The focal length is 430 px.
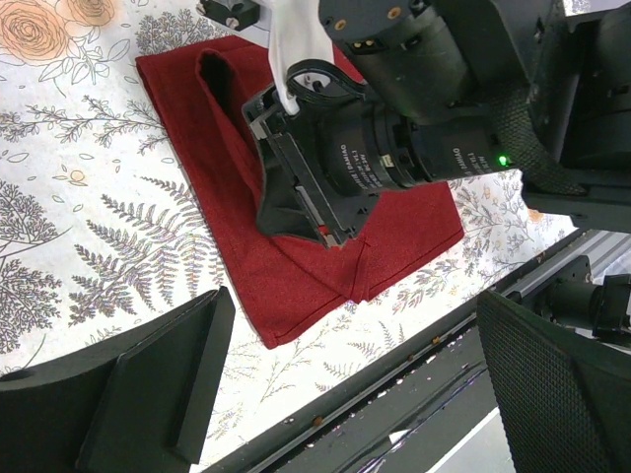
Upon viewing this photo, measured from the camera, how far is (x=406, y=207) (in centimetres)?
43.0

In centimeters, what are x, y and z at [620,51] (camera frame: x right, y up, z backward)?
(11.2, 6.8, -14.4)

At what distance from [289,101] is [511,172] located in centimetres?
40.4

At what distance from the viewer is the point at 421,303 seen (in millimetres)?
455

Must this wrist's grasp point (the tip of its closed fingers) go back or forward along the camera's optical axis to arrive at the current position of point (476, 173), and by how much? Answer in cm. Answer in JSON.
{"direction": "forward", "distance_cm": 5.2}

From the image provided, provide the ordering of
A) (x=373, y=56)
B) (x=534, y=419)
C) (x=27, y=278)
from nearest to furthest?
(x=534, y=419)
(x=373, y=56)
(x=27, y=278)

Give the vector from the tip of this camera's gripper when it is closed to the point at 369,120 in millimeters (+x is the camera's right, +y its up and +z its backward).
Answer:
(15, 79, -65)

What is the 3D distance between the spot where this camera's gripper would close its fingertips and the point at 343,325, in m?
0.266

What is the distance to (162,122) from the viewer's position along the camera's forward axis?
12.68 inches

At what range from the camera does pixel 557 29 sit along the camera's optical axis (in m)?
0.156

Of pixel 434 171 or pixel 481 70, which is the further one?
pixel 434 171

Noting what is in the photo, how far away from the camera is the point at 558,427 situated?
0.083 meters

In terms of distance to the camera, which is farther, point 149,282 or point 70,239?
point 149,282

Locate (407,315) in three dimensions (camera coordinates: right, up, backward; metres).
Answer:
(0.099, -0.085, -0.446)

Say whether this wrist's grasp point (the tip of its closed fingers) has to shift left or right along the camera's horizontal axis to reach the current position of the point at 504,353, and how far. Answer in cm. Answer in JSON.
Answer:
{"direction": "right", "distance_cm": 4.1}

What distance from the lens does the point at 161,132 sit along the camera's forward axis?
12.70 inches

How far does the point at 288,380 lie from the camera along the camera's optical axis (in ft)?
1.239

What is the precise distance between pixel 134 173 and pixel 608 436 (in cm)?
31.5

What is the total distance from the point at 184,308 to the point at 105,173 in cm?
21.9

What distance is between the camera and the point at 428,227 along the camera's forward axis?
0.445 meters

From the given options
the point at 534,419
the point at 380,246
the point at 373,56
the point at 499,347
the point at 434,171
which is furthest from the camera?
the point at 380,246

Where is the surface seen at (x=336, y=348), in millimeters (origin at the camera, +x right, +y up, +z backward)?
(21, -106, -402)

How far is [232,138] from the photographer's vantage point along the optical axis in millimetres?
333

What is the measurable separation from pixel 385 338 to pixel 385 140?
27.1 cm

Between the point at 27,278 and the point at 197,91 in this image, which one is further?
the point at 197,91

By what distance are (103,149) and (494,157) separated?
10.09 inches

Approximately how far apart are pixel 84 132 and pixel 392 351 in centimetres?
33.3
